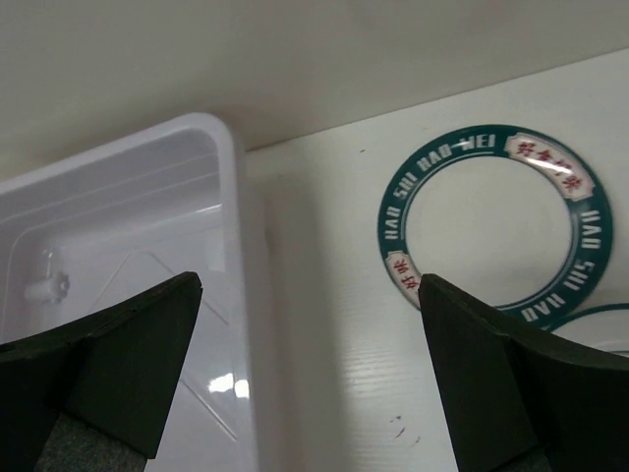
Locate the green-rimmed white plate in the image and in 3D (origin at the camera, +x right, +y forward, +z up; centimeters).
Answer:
[496, 222], at (14.7, 32.6, 0.9)

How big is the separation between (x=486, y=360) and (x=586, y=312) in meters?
0.249

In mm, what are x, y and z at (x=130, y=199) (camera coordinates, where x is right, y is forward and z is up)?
(-214, 426, 38)

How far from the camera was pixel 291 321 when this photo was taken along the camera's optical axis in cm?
37.1

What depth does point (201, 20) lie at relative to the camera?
0.860ft

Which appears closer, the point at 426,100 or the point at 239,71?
the point at 239,71

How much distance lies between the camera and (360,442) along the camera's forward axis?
0.325 meters

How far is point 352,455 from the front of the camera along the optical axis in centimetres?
32.5

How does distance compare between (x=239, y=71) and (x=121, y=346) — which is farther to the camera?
(x=239, y=71)

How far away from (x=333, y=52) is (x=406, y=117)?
110mm

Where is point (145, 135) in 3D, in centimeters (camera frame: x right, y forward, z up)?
(-15.7, 34.0, 8.7)

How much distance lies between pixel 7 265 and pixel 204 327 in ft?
0.920

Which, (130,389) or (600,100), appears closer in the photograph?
(130,389)

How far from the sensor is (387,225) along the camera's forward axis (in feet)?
1.145

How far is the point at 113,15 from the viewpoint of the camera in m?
0.252

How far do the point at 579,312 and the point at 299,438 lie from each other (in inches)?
9.95

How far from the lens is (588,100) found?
1.073 feet

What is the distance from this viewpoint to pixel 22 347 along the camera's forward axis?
0.249 feet
